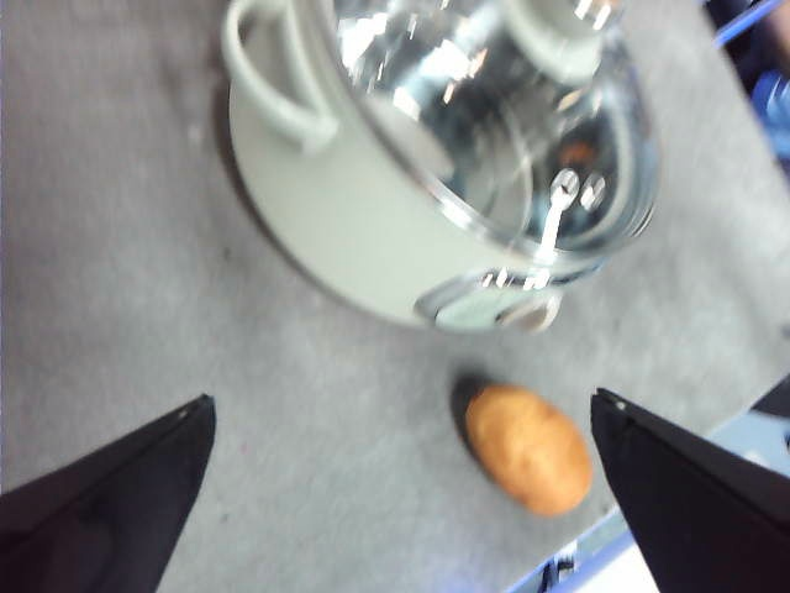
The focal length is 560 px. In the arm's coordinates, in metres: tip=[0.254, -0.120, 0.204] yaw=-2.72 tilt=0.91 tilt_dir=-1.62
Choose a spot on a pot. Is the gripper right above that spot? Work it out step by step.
Pot: at (359, 236)
Spot straight below the gripper: (208, 488)
Error right in the image ~ 0.037 m
Error up in the image ~ 0.113 m
Image right, in the arm's axes = (cos(yaw), sin(yaw)) = (cos(-2.72), sin(-2.72)) = (-0.912, -0.409)
Image up, in the arm's axes = (-sin(yaw), cos(yaw)) = (0.409, -0.912)
Move = error right * image right + error up * image up = 0.037 * (-0.912, -0.409) + 0.113 * (0.409, -0.912) = (0.012, -0.118) m
Goal = tip + move = (0.254, -0.120) + (0.012, -0.118) = (0.266, -0.238) m
Distance to move = sqrt(0.012**2 + (-0.118)**2) = 0.119 m
Lined up (within 0.02 m)? 0.119 >= 0.02, so no
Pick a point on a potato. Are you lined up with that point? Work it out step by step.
Potato: at (530, 449)
Spot straight below the gripper: (208, 488)
Error right in the image ~ 0.189 m
Error up in the image ~ 0.029 m
Image right, in the arm's axes = (cos(yaw), sin(yaw)) = (cos(-2.72), sin(-2.72)) = (-0.912, -0.409)
Image up, in the arm's axes = (-sin(yaw), cos(yaw)) = (0.409, -0.912)
Move = error right * image right + error up * image up = 0.189 * (-0.912, -0.409) + 0.029 * (0.409, -0.912) = (-0.161, -0.104) m
Goal = tip + move = (0.254, -0.120) + (-0.161, -0.104) = (0.093, -0.224) m
Distance to move = sqrt((-0.161)**2 + (-0.104)**2) = 0.192 m
Lined up (within 0.02 m)? 0.192 >= 0.02, so no
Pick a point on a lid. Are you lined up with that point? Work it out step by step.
Lid: at (494, 111)
Spot straight below the gripper: (208, 488)
Error right in the image ~ 0.164 m
Error up in the image ~ 0.277 m
Image right, in the arm's axes = (cos(yaw), sin(yaw)) = (cos(-2.72), sin(-2.72)) = (-0.912, -0.409)
Image up, in the arm's axes = (-sin(yaw), cos(yaw)) = (0.409, -0.912)
Move = error right * image right + error up * image up = 0.164 * (-0.912, -0.409) + 0.277 * (0.409, -0.912) = (-0.036, -0.320) m
Goal = tip + move = (0.254, -0.120) + (-0.036, -0.320) = (0.218, -0.440) m
Distance to move = sqrt((-0.036)**2 + (-0.320)**2) = 0.322 m
Lined up (within 0.02 m)? 0.322 >= 0.02, so no
